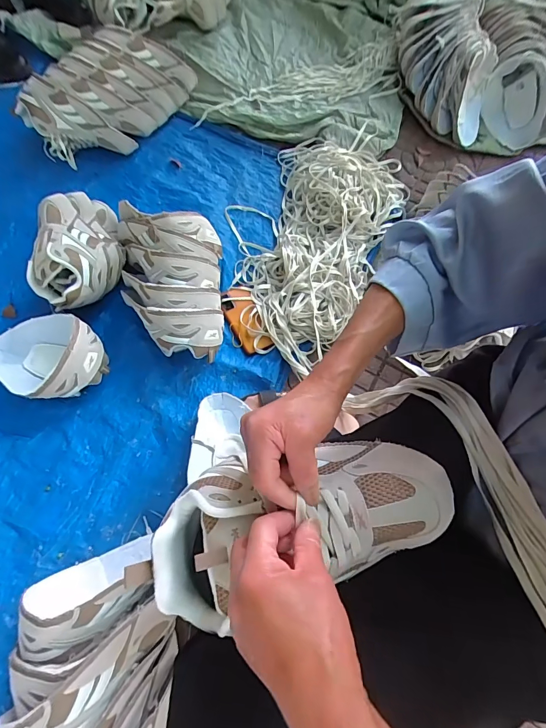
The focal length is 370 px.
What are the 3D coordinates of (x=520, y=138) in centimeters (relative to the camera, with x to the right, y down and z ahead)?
(71.4, -65.0, 105.9)

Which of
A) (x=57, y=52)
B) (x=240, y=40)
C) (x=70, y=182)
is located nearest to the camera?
(x=70, y=182)

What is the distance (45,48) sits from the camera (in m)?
1.034

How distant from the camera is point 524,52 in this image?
100.1 cm

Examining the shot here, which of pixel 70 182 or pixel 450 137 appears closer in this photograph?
pixel 70 182

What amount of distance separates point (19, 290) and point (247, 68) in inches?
36.46

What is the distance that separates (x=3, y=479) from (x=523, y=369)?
81.0 cm

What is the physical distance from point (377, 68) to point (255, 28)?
1.405 feet

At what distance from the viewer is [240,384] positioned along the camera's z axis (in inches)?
29.44

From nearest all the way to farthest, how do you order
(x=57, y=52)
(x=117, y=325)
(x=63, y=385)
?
(x=63, y=385) → (x=117, y=325) → (x=57, y=52)

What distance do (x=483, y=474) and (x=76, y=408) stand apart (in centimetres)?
69.0

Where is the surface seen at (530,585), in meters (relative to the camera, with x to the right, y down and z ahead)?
(0.213, 0.183, 0.304)

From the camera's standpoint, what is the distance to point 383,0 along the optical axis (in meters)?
1.227

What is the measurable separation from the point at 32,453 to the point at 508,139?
1.444m

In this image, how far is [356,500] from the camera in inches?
11.67

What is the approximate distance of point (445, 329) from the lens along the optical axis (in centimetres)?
38.2

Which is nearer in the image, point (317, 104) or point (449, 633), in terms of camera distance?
point (449, 633)

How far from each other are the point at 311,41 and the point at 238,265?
87.0 cm

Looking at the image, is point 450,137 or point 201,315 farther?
point 450,137

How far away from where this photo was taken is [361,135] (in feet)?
3.268

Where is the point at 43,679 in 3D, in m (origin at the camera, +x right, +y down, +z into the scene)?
(-0.267, 0.368, 0.428)

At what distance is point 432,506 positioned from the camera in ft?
0.950

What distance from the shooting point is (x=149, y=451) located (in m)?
0.686
